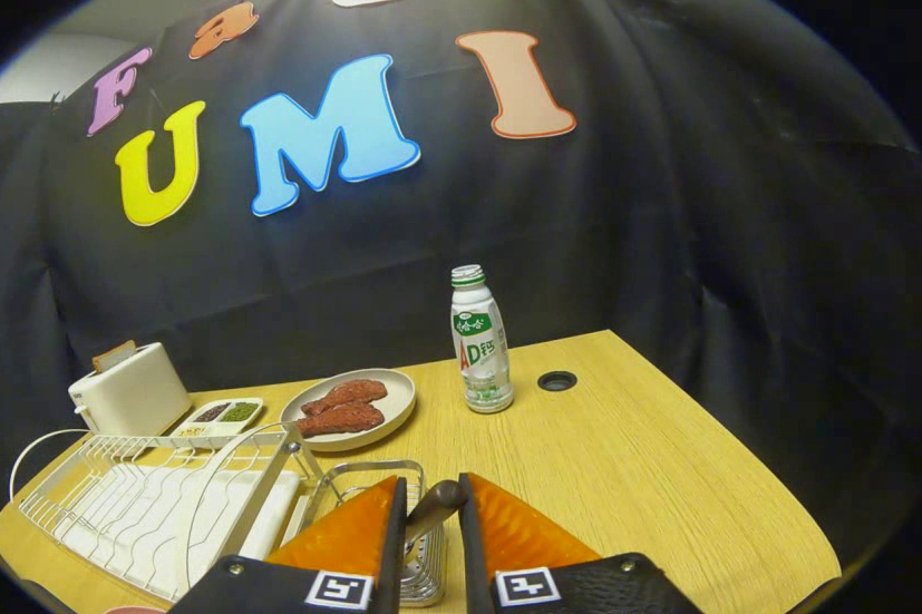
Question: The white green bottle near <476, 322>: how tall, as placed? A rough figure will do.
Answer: It stands 192 millimetres high.

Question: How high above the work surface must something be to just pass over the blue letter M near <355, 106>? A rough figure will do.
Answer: It reaches 631 millimetres.

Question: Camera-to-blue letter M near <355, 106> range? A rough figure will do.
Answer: The blue letter M near <355, 106> sits about 507 millimetres away.

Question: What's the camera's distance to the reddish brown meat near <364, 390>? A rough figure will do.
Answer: Roughly 531 millimetres.

